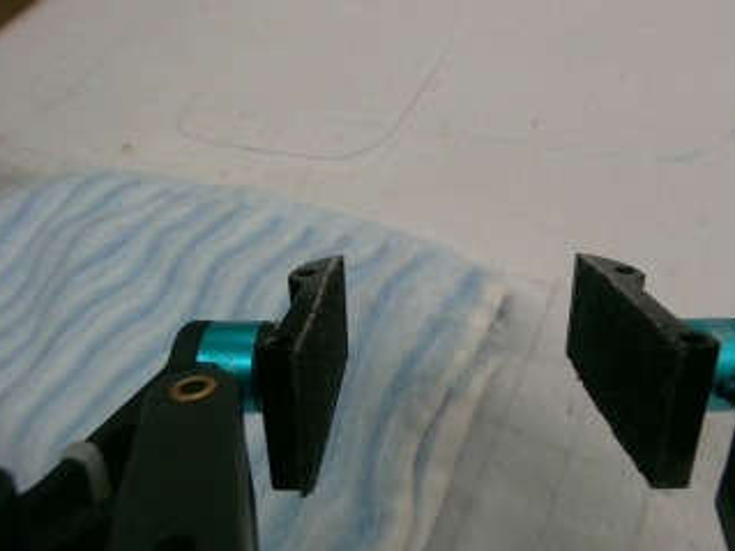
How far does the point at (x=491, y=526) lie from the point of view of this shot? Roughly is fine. about 12 cm
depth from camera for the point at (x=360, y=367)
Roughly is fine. about 16 cm
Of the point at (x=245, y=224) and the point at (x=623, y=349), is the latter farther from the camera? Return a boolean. false
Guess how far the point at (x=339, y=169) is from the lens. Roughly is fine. about 22 cm
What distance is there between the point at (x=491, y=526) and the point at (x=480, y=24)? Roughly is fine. about 23 cm
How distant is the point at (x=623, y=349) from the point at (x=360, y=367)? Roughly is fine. about 9 cm
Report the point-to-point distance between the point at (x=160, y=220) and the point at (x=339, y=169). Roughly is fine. about 8 cm
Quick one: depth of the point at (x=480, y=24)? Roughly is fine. about 25 cm
